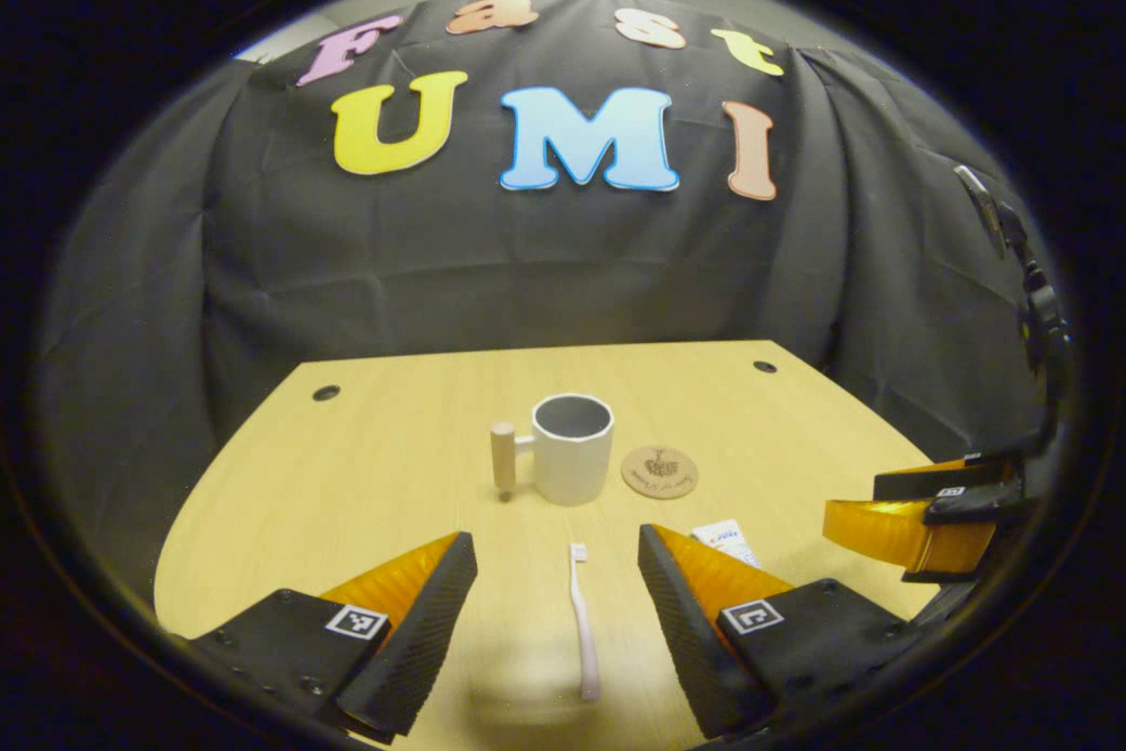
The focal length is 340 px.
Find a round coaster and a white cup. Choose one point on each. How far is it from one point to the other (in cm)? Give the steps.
Round coaster: pixel (658, 469), depth ≈ 38.5 cm
White cup: pixel (571, 417), depth ≈ 37.6 cm
Difference in the image plane ≈ 13.2 cm
Depth difference = 38.5 - 37.6 = 0.9 cm
Straight-line distance = √(difference in the image plane² + depth difference²) = √(13.2² + 0.9²) = 13.2 cm
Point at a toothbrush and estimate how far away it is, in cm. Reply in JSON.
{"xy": [575, 547], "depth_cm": 29.3}
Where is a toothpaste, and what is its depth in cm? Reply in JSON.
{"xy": [720, 534], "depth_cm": 27.4}
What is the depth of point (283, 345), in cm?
69.9
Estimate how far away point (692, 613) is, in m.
0.070
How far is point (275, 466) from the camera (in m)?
0.357
